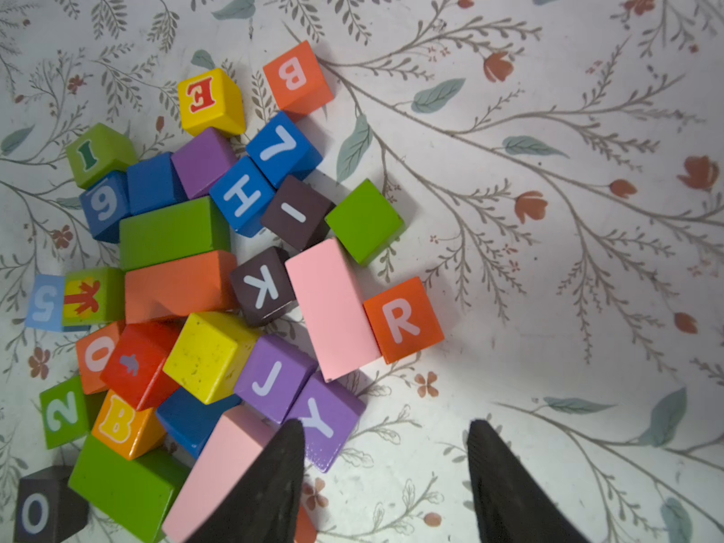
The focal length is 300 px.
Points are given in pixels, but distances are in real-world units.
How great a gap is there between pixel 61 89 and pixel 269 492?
12.35 inches

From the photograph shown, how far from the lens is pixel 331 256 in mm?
153

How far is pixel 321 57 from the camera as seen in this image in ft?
0.618

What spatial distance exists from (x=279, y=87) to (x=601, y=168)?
174 millimetres

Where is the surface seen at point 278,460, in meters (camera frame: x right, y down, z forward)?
(-0.020, 0.044, 0.078)

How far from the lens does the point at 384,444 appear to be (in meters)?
0.151

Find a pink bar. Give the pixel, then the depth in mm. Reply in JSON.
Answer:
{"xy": [331, 307], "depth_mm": 150}

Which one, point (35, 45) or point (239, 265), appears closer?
point (239, 265)

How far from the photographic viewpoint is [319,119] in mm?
183

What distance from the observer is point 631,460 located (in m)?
0.123

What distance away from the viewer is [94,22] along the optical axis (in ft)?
0.794

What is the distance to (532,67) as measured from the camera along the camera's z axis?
154 mm

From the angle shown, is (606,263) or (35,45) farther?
(35,45)

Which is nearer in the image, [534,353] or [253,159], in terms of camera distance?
[534,353]

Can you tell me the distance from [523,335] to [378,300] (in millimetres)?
71

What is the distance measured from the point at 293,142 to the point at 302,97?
26mm

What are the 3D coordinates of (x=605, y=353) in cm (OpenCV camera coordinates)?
(11.1, 3.5, 13.0)

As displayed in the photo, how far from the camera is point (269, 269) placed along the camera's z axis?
16.2cm
